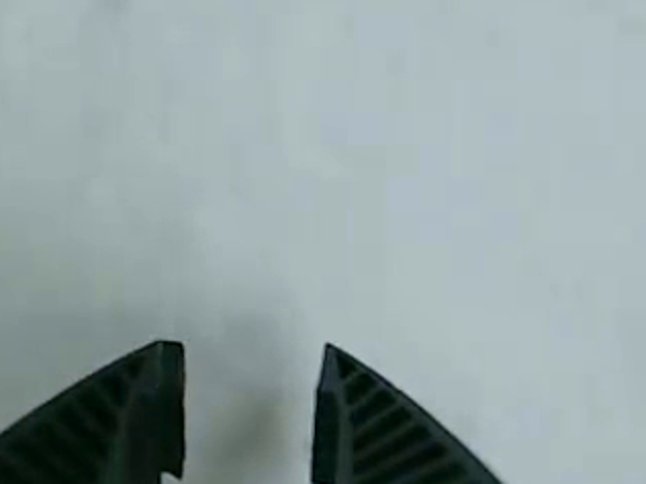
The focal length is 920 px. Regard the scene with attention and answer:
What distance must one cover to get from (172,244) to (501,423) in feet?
0.231

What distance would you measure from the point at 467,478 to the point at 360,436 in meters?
0.014

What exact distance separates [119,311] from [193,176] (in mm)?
27

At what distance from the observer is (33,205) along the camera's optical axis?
0.498 ft

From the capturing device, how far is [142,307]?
156 mm

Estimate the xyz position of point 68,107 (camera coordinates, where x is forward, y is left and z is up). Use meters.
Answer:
(0.154, 0.043, 0.023)

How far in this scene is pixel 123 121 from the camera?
15.7cm

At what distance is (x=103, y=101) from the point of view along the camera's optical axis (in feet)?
0.512

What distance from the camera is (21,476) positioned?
102 millimetres

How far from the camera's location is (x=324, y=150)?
167 mm

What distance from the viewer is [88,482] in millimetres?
102

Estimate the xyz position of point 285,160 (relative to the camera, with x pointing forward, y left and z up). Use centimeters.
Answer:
(16.5, 0.7, 1.5)

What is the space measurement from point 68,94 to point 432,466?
89 mm

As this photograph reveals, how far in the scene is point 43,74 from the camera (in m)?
0.153

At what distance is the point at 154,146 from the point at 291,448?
5.8 cm

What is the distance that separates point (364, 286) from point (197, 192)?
35 mm

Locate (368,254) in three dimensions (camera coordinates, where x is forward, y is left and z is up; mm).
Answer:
(169, -8, -2)

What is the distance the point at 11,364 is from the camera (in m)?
0.149
